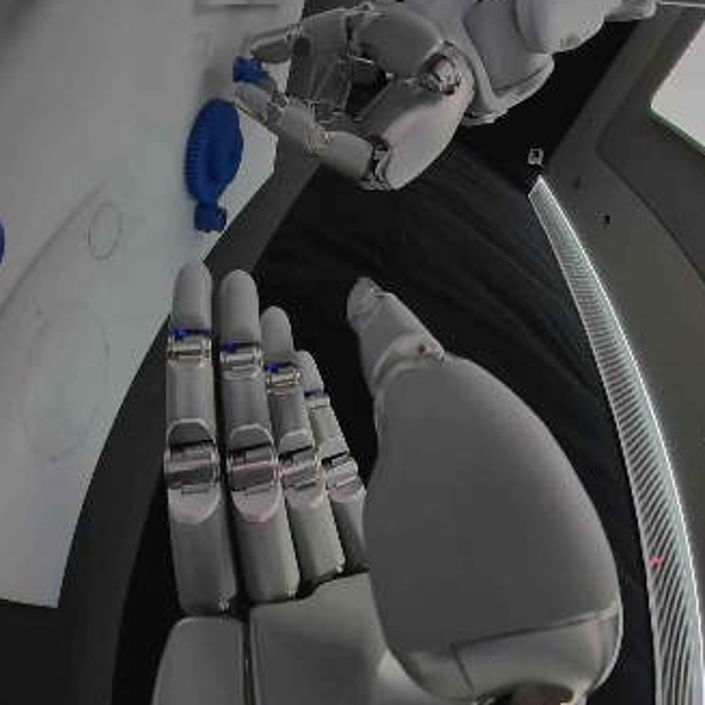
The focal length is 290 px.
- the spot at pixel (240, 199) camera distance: 27.9 cm.
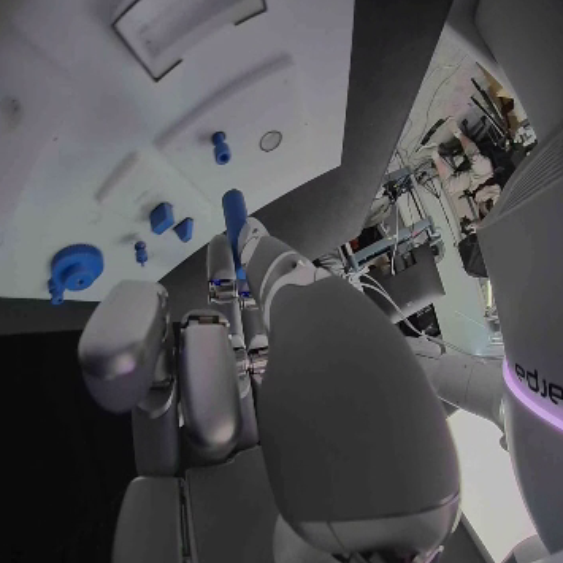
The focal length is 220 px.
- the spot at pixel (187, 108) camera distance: 12.8 cm.
